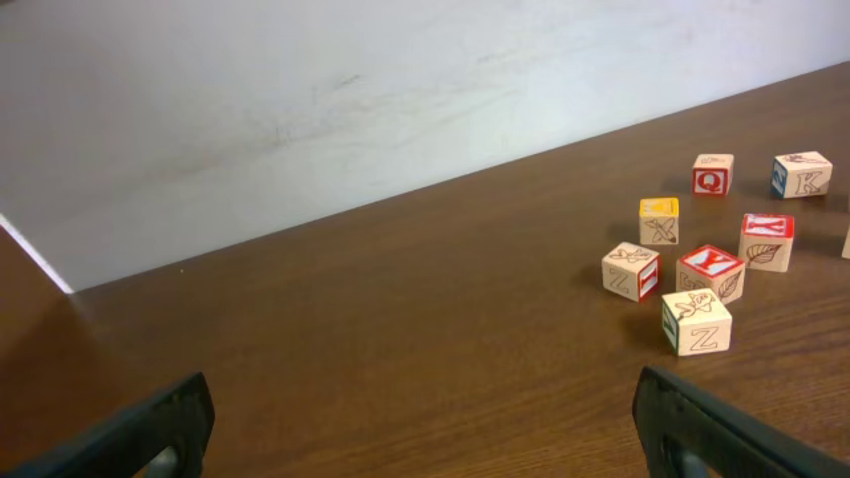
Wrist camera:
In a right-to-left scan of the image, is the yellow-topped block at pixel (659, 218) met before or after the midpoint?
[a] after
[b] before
b
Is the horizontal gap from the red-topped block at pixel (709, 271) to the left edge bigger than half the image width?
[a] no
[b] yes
b
